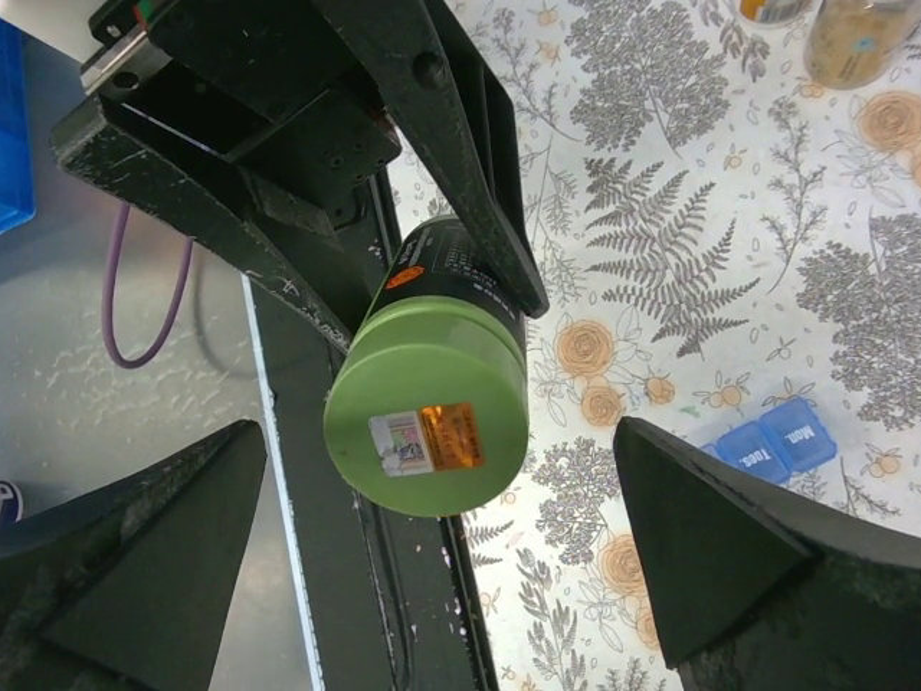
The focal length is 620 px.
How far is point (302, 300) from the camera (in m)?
0.193
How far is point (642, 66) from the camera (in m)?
0.443
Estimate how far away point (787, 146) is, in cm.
40.6
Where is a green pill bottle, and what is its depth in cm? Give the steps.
Pixel: (425, 423)
Opposite edges: (358, 331), (527, 415)
Size in pixels = √((527 - 358)² + (415 - 331)²) = 189 px
True size ≈ 4.6 cm
Distance = focal length × true size / size in pixels = 620 × 4.6 / 189 = 15.1 cm
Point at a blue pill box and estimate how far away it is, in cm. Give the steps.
Pixel: (806, 446)
Opposite edges: (778, 406), (818, 464)
Size in pixels = √((818 - 778)² + (464 - 406)²) = 70 px
True size ≈ 3.9 cm
Distance = focal length × true size / size in pixels = 620 × 3.9 / 70 = 34.5 cm
